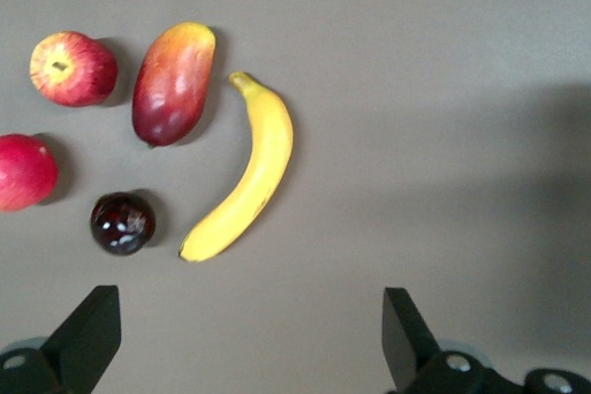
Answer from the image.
(1) the small dark round fruit at column 122, row 218 broader than 0.1m
(1) Yes
(2) No
Solution: 2
(2) What is the distance between the banana at column 271, row 126 and the plain red round fruit at column 10, row 172, measured point to point?
(1) 0.816m
(2) 0.246m
(3) 0.448m
Solution: 2
